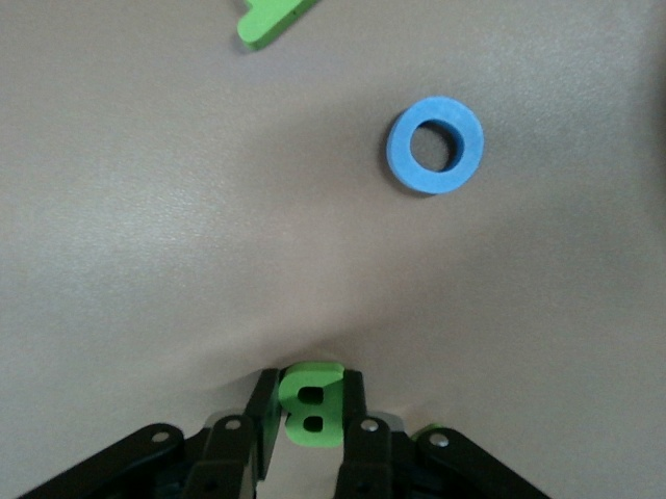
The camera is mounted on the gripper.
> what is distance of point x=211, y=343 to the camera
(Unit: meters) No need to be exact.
0.15 m, roughly.
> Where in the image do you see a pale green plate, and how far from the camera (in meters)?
I don't see a pale green plate.
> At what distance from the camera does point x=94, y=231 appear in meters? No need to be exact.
It's roughly 0.15 m from the lens.
